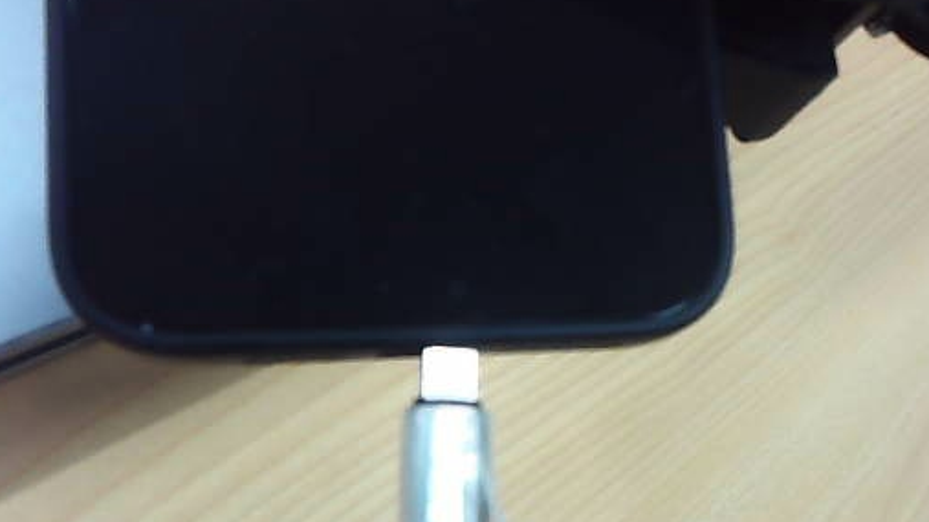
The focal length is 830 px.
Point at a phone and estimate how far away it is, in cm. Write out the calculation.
Position in the image: (389, 136)
Endpoints: (48, 152), (724, 152)
Size in pixels = 724 − 48 = 676 px
Physical size ≈ 7.7 cm
Depth = focal length × physical size / size in pixels = 830 × 7.7 / 676 = 9.5 cm
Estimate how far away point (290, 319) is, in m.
0.09
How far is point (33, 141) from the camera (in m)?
0.16
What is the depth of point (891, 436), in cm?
28.8
